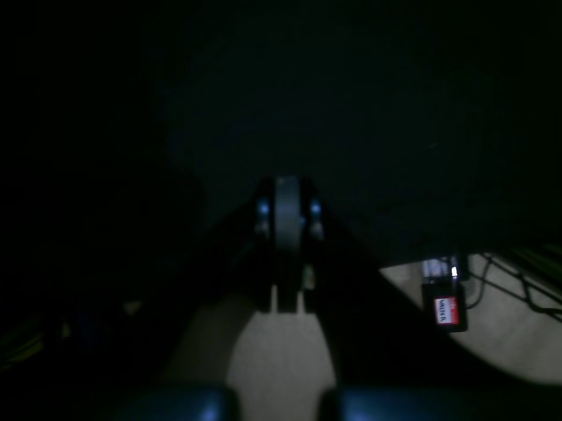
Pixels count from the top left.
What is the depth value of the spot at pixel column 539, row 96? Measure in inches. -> Approx. 5.7 inches.
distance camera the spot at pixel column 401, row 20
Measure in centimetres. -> Approx. 14.6 centimetres.
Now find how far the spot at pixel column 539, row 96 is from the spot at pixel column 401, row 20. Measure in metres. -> Approx. 0.072 metres.
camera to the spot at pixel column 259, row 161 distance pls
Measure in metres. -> Approx. 0.166 metres.
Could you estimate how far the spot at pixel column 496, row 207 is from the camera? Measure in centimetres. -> Approx. 15.4 centimetres.
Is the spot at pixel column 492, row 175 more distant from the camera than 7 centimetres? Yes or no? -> Yes.
